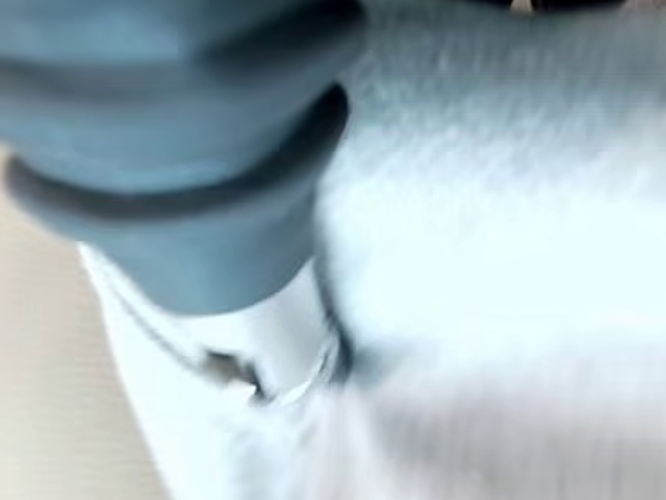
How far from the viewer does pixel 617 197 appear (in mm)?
67

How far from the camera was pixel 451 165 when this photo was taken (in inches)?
2.78

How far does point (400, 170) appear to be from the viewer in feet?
0.224

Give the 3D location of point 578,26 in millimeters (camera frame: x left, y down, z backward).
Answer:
(-32, -29, -64)

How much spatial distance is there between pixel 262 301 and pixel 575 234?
4.8cm

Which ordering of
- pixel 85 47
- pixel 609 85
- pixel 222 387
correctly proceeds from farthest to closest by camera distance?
pixel 222 387, pixel 609 85, pixel 85 47

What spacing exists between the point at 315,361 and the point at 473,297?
0.034m

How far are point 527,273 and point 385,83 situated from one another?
5.0 cm

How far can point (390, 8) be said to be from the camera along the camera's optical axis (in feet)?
0.212

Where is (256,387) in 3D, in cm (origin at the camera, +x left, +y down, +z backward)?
(1.3, 2.3, -8.5)

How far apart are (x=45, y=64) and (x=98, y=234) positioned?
0.018m

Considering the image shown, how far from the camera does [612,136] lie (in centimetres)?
6.4

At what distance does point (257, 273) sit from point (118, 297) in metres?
0.020

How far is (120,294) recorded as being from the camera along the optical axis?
7.2cm

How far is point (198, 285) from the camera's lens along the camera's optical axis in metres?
0.067

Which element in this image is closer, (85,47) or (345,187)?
(85,47)

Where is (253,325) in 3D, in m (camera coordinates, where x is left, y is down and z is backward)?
(0.012, 0.012, -0.078)

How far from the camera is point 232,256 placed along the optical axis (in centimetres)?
6.4

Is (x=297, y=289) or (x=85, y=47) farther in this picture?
(x=297, y=289)

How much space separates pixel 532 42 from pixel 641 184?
0.024 m

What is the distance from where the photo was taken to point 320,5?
5.0 centimetres

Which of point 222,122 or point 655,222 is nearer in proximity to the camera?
point 222,122

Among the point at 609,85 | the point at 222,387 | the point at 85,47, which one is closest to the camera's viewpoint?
the point at 85,47
